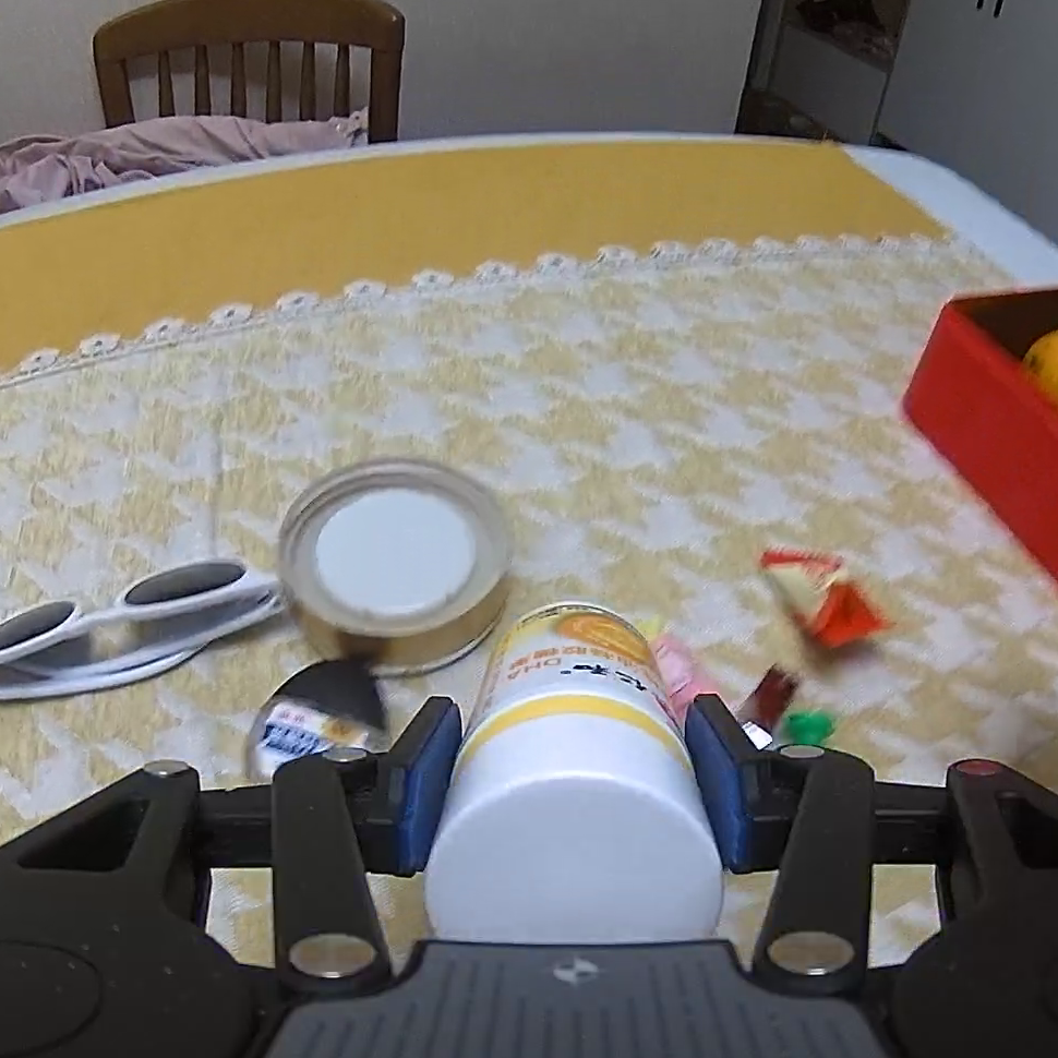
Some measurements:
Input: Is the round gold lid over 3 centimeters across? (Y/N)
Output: Y.
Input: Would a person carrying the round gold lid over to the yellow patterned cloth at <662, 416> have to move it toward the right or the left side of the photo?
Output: Right.
